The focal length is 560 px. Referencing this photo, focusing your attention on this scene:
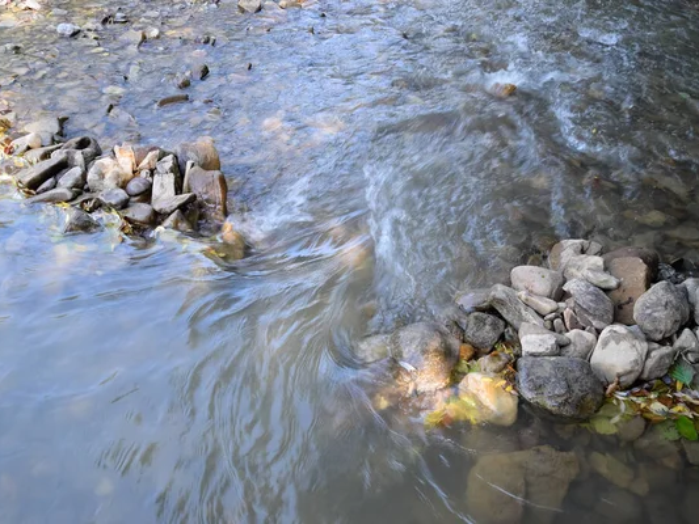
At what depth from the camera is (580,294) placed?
382 cm

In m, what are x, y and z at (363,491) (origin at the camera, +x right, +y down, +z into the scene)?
(0.08, 1.22, 2.95)

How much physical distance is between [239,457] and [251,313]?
1.14m

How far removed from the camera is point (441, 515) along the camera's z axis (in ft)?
9.32

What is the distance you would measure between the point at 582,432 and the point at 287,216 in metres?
2.95

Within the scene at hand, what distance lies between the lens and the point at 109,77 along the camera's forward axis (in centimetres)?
696

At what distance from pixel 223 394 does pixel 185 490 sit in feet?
2.08

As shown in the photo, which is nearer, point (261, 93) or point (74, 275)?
point (74, 275)

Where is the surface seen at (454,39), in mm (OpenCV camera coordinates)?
(1452, -3081, 7753)

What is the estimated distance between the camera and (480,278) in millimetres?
4291

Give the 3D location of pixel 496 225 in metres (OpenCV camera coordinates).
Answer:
(1.25, -0.31, 4.77)

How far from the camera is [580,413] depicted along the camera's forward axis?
329 cm

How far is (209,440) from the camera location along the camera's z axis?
3.17 m

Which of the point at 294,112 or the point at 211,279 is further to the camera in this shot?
the point at 294,112

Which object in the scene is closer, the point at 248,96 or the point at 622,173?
the point at 622,173

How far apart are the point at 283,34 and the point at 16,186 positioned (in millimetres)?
4543

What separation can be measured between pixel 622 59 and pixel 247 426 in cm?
667

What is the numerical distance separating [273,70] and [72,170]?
10.2 ft

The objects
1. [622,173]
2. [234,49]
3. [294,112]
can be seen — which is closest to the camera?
[622,173]

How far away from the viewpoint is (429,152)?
5.70m

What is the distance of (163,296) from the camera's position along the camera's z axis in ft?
13.5

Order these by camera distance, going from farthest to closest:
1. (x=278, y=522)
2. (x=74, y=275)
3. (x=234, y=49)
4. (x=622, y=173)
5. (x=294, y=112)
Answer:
(x=234, y=49) > (x=294, y=112) > (x=622, y=173) > (x=74, y=275) > (x=278, y=522)

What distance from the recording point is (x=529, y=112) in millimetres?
6268
